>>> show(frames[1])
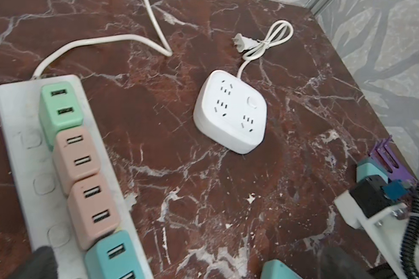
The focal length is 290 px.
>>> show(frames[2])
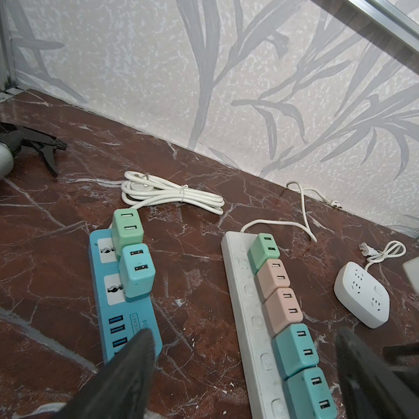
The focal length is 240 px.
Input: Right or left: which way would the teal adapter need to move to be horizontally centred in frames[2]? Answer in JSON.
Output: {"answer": "left"}
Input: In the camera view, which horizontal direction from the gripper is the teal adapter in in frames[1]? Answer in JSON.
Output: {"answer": "left"}
